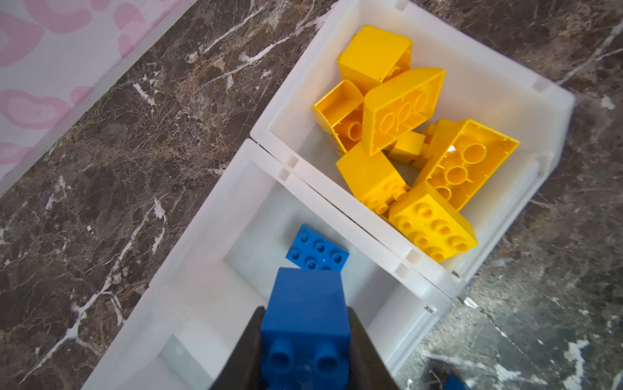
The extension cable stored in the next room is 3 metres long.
what depth is the blue lego at pixel x=303, y=293 at
Use a full sentence.
In this image, the depth of the blue lego at pixel x=303, y=293 is roughly 9.7 cm.
How far off is the blue lego at pixel x=303, y=293 from the spot at pixel x=356, y=58? Use a full sentence.
As the crow flies, the spot at pixel x=356, y=58 to the blue lego at pixel x=303, y=293 is 14.4 cm.
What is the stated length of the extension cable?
The extension cable is stated to be 3 metres long.
distance from camera to the spot at pixel x=476, y=136? Use a full sentence.
The distance between the camera and the spot at pixel x=476, y=136 comes out to 13.7 cm.
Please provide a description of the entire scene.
A dark gripper holds a blue toy brick above a white container in which another blue brick lies. An adjoining white compartment contains several yellow toy bricks. The containers rest on a dark, marbled surface, and a pale material with a pink pattern is visible in the upper left corner.
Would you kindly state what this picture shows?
The picture shows a gripper holding a blue toy brick over white containers that separate blue bricks from yellow ones.
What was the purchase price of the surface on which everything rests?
The photo cannot show that.
